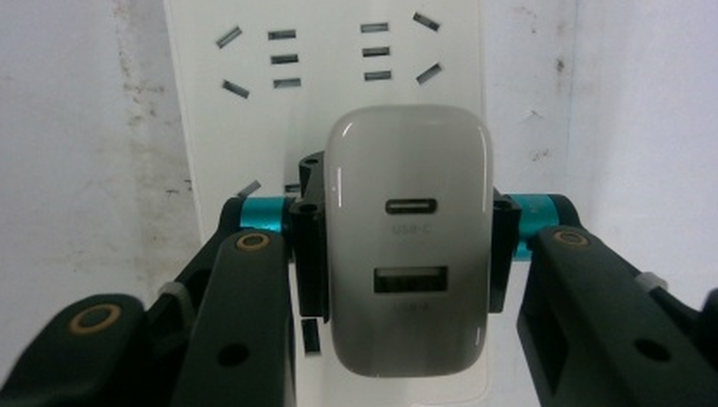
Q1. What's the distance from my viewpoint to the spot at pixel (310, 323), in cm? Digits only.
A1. 11.5

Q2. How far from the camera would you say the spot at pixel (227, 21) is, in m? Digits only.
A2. 0.101

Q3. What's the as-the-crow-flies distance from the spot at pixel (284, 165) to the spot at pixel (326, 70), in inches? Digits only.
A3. 1.1

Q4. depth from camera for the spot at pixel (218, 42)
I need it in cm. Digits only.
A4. 10.2

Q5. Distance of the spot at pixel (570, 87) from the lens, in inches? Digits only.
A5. 5.3

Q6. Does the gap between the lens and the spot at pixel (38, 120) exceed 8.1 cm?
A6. Yes.

